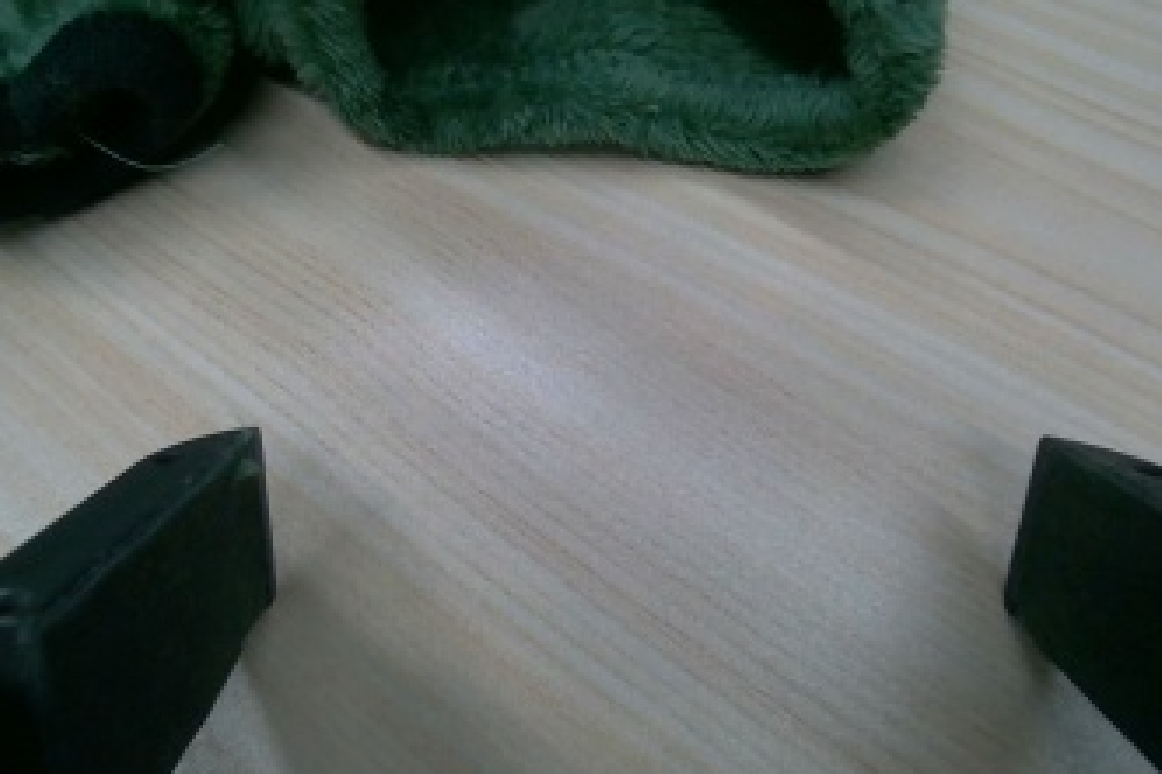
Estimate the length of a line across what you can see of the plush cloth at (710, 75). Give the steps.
Physical size ≈ 10.2 cm
Opposite edges: (295, 75), (936, 75)
Size in the image = 936 − 295 = 641 px
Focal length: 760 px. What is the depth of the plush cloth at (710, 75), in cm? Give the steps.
Depth = focal length × physical size / size in the image = 760 × 10.2 / 641 = 12.1 cm
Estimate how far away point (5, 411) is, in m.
0.110
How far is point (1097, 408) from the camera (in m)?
0.111
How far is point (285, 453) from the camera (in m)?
0.107
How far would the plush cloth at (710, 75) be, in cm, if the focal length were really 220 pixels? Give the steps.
Depth = focal length × physical size / size in the image = 220 × 10.2 / 641 = 3.5 cm
